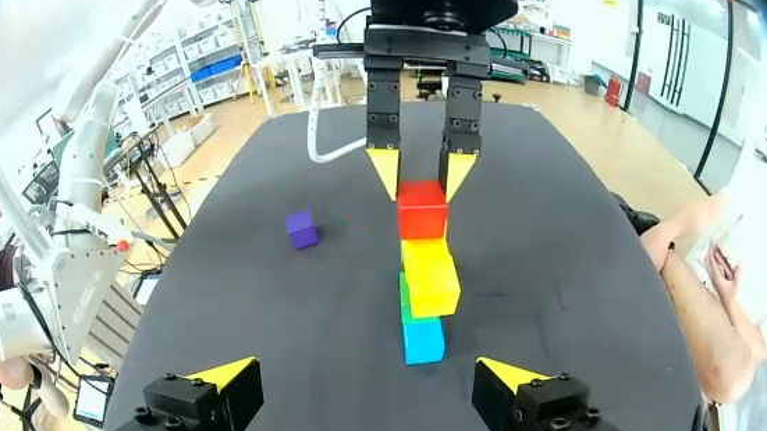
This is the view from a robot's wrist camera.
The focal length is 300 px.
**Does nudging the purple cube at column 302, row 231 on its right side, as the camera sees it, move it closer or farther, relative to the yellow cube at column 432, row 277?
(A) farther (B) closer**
(A)

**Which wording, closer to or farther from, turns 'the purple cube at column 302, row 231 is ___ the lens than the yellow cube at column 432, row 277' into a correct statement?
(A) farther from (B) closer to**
(A)

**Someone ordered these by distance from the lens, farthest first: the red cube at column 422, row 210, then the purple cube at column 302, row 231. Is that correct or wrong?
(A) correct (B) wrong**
(B)

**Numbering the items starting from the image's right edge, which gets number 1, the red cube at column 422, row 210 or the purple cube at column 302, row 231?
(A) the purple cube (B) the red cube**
(B)

